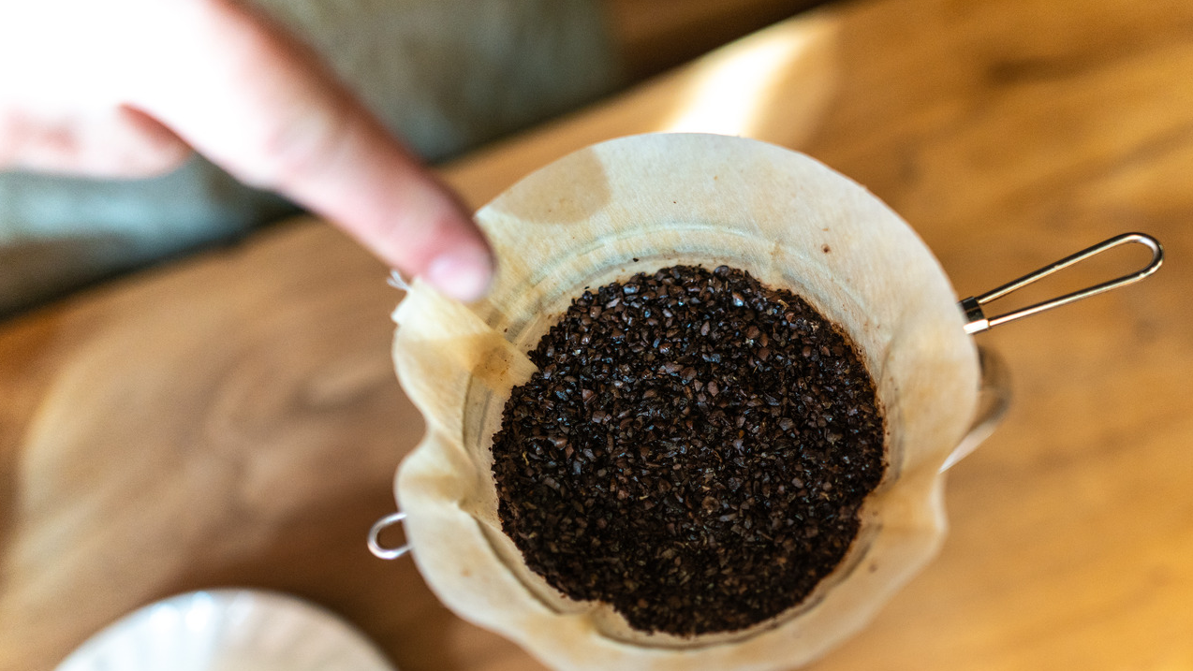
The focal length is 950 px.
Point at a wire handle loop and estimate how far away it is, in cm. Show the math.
Location: (1099, 288)
Edges: (966, 318), (1162, 246)
Size in the image = √((1162 − 966)² + (318 − 246)²) = 209 px
Actual size ≈ 3.9 cm
Depth = focal length × actual size / size in the image = 950 × 3.9 / 209 = 17.7 cm
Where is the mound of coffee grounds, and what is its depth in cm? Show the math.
Location: (687, 451)
Edges: (498, 508), (876, 397)
Size in the image = √((876 − 498)² + (508 − 397)²) = 394 px
Actual size ≈ 8.9 cm
Depth = focal length × actual size / size in the image = 950 × 8.9 / 394 = 21.5 cm
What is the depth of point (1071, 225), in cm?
24.7
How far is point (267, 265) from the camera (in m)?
0.250
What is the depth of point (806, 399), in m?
0.213
